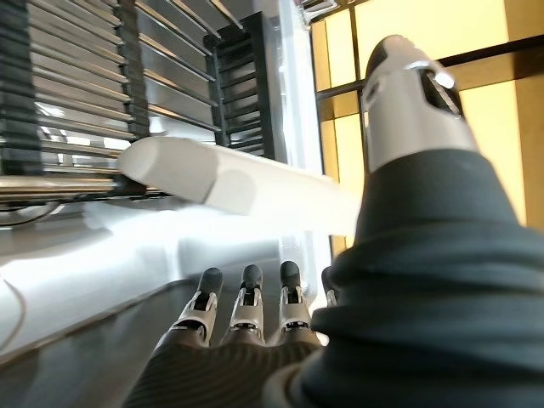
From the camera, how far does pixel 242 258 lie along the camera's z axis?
1.312ft

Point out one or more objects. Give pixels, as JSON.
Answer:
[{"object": "plate", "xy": [238, 183]}]

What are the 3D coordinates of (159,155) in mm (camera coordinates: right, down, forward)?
(-58, -28, 141)

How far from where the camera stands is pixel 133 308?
35.7 centimetres

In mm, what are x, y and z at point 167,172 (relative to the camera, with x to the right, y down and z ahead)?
(-53, -19, 140)

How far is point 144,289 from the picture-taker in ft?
1.295

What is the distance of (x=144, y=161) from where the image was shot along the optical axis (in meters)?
0.141

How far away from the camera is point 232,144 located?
0.361m

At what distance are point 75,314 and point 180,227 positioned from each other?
182mm

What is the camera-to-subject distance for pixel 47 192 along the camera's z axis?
111mm

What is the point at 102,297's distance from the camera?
34.1 cm

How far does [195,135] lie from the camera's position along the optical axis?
32.8 cm
